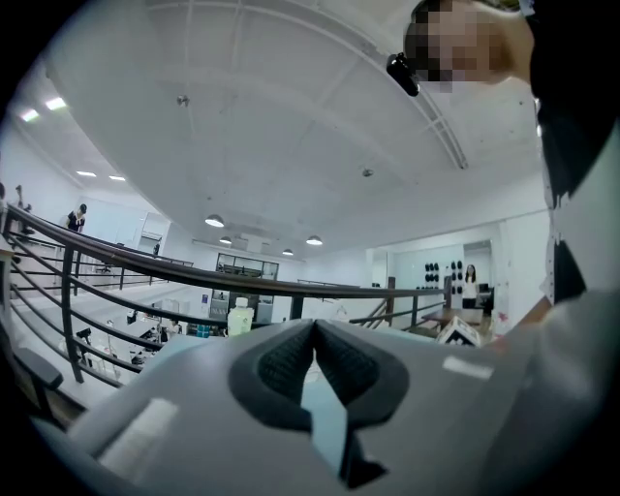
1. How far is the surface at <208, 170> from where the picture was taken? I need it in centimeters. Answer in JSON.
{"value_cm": 322.8}
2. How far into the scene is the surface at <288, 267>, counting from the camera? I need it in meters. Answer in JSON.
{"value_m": 7.293}
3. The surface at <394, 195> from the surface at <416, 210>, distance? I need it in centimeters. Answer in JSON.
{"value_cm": 80.6}
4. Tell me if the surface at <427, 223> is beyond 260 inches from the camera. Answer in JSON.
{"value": false}
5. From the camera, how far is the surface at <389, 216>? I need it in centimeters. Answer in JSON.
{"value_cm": 375.5}
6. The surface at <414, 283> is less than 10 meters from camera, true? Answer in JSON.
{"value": true}
